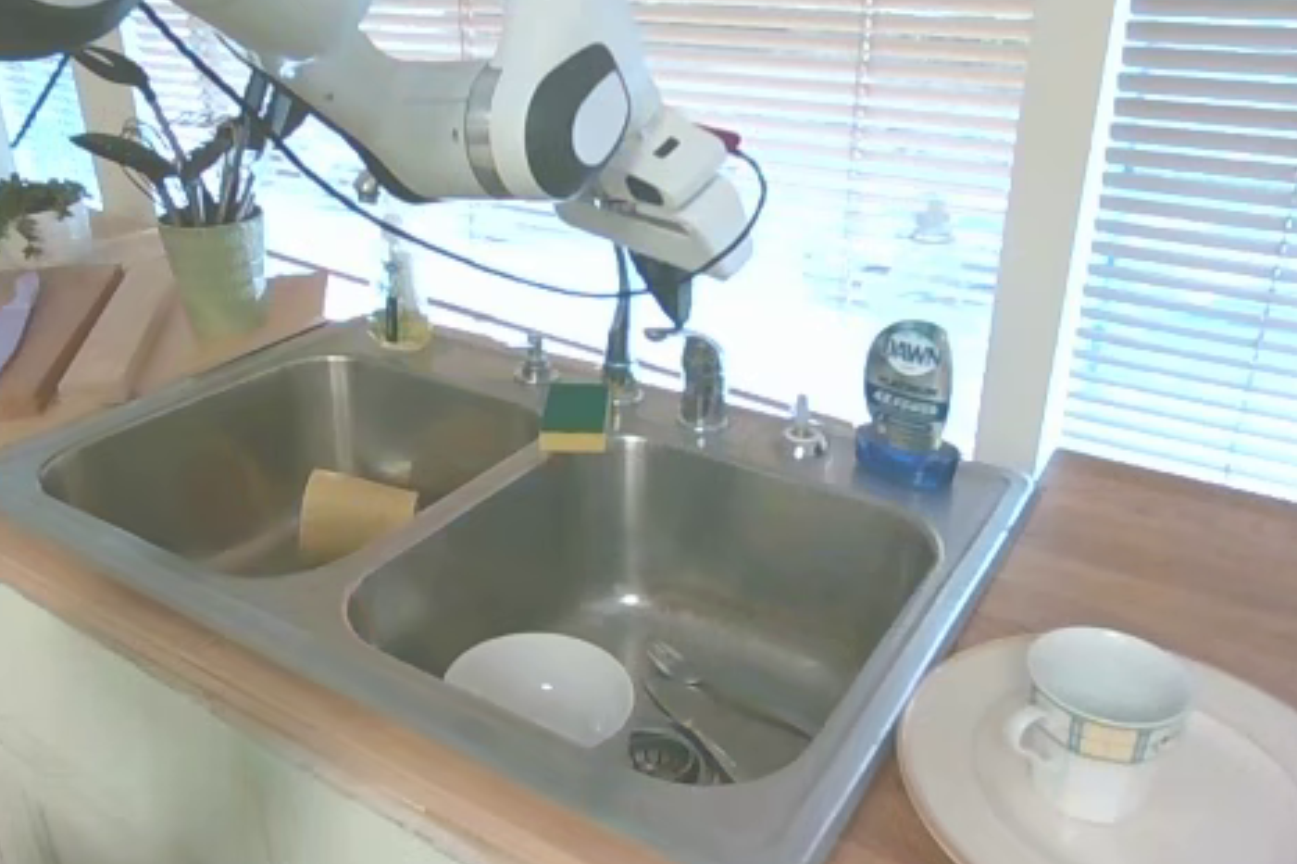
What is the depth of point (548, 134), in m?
0.68
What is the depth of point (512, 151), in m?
0.69
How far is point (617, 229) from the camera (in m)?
0.88
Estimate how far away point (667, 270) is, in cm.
88.8
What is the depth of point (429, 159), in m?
0.72
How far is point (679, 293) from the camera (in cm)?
91.7
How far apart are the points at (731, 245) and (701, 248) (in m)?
0.03
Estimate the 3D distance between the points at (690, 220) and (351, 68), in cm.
25.6
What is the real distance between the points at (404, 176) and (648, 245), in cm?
21.4
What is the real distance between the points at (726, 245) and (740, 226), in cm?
1.9
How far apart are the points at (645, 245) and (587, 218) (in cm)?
6.8
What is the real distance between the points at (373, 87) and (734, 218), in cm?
27.4
